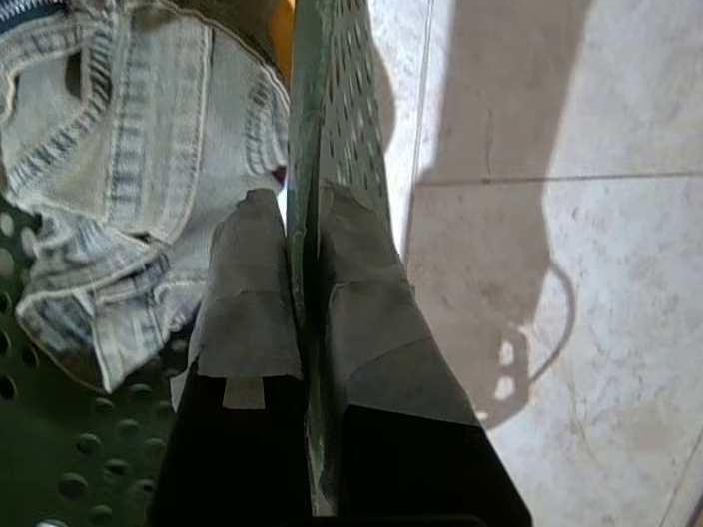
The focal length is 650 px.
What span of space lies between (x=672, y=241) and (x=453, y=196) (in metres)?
0.217

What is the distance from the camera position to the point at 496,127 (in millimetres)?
553

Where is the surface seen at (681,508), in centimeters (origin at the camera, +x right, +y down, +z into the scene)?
(40.0, 30.1, 87.1)

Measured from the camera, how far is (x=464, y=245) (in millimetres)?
612

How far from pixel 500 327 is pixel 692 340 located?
0.202 metres

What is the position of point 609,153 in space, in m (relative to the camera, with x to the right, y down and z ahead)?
(0.217, -0.095, 0.581)

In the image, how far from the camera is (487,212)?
0.597 metres

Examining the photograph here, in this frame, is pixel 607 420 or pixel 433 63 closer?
pixel 433 63

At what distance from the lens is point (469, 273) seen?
0.631 m

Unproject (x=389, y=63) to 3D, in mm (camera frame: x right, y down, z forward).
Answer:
(30, -158, 508)

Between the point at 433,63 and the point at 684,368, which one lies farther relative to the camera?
the point at 684,368

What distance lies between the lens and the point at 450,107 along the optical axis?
0.536 m

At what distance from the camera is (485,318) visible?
66.5 cm

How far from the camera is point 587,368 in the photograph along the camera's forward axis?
719 millimetres

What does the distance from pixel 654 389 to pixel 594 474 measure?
0.138 meters

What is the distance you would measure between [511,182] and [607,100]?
98 millimetres

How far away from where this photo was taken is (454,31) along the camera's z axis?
1.652 ft

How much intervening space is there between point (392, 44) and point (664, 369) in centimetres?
46.8

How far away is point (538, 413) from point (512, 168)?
30.8cm

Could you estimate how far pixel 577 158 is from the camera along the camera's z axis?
22.80 inches
